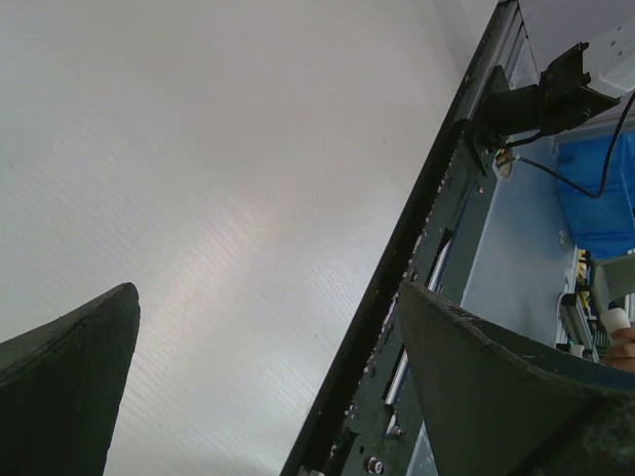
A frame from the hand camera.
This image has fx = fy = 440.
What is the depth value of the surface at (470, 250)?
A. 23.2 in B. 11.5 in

A

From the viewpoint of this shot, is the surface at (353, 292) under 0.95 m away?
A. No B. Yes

B

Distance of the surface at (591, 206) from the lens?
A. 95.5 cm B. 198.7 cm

A

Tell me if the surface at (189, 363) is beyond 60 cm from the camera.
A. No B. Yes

A

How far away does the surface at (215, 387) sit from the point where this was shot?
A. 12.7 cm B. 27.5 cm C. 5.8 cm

B

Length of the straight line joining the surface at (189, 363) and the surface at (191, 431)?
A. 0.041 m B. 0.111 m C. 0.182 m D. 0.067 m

A

